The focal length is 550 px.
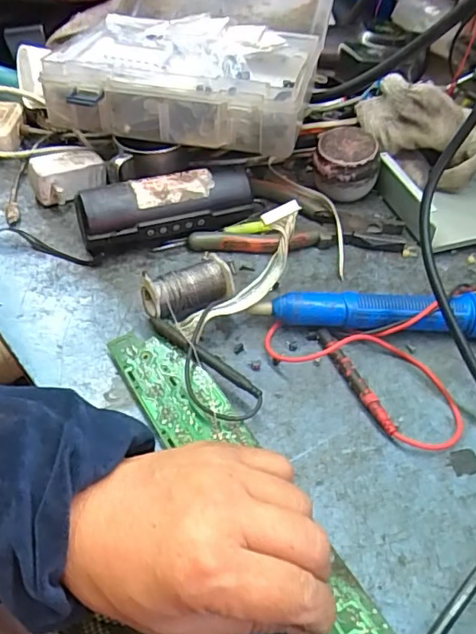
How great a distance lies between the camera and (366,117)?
0.561 metres

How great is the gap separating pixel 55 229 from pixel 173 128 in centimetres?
14.1

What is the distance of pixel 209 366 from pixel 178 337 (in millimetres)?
31

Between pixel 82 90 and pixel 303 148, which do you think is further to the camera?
pixel 303 148

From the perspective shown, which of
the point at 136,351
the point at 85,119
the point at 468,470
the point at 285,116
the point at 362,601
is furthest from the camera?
the point at 85,119

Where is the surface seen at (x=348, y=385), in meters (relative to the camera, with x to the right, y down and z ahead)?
(0.078, 0.048, 0.395)

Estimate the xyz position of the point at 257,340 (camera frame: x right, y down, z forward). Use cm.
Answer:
(1.5, 1.8, 42.1)

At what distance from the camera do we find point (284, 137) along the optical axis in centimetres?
46.8

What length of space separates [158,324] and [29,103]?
33.0 centimetres

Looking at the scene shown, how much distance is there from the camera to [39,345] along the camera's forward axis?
1.329ft

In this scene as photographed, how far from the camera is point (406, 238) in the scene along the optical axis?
1.710 ft

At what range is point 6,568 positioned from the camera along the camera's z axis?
0.248 metres

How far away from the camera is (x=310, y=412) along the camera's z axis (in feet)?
1.251

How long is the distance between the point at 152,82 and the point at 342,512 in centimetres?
36.7

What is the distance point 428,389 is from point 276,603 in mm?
219

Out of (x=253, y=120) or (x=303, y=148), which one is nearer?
(x=253, y=120)

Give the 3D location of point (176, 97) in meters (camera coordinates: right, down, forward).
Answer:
(-0.052, -0.185, 0.461)

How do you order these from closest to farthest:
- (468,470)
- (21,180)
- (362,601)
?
(362,601)
(468,470)
(21,180)

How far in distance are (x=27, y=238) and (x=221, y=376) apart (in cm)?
22.5

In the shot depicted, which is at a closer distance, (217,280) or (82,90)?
(217,280)

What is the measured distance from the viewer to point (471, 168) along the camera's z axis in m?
0.544

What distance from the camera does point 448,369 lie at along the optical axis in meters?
0.416

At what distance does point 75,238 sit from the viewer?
19.34 inches
